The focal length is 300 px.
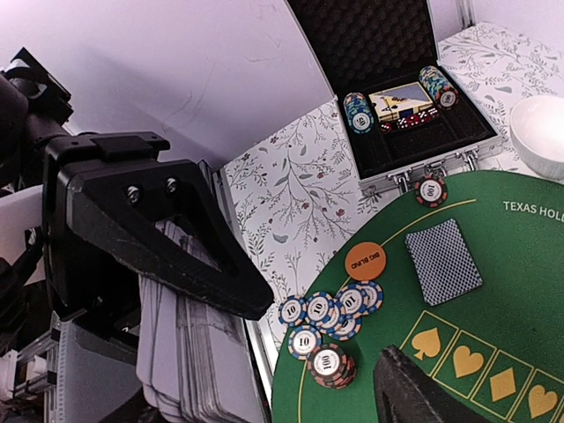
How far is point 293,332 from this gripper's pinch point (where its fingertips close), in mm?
243

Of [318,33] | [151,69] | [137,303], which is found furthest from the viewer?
[151,69]

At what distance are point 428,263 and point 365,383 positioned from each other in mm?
142

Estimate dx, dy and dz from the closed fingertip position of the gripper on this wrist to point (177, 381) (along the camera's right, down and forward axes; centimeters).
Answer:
(-2.8, -0.9, -2.9)

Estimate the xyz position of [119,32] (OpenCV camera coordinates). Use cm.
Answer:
(-29.2, -31.6, 41.4)

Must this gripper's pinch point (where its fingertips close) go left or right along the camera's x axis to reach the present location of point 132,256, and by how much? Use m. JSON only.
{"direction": "left", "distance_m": 0.051}

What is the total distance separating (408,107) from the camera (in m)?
0.41

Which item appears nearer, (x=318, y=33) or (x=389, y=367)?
(x=389, y=367)

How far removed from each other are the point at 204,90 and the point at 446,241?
49.0cm

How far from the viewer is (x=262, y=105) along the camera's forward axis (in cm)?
59.0

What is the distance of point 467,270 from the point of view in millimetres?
267

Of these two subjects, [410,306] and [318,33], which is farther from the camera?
[318,33]

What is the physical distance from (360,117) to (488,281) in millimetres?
300

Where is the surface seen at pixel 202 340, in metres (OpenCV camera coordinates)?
(-0.024, 0.038, 0.080)

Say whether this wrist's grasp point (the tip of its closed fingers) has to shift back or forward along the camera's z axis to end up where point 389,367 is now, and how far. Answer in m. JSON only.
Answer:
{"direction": "back", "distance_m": 0.018}

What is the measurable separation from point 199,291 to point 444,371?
257mm

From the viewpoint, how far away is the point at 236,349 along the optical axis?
0.09 m

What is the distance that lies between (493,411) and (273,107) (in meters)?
0.61

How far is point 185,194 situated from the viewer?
12.5 cm

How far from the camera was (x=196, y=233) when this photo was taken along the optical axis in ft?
0.41

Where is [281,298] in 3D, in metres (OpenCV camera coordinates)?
(-0.003, 0.109, 0.360)

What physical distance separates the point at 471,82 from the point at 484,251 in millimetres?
319

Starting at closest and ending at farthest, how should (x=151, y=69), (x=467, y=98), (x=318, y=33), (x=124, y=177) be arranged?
(x=124, y=177)
(x=467, y=98)
(x=318, y=33)
(x=151, y=69)

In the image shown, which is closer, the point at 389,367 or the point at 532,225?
the point at 389,367

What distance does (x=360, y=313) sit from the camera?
29.1cm

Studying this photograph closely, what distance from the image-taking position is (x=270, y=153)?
54.0 cm

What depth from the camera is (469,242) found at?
285 mm
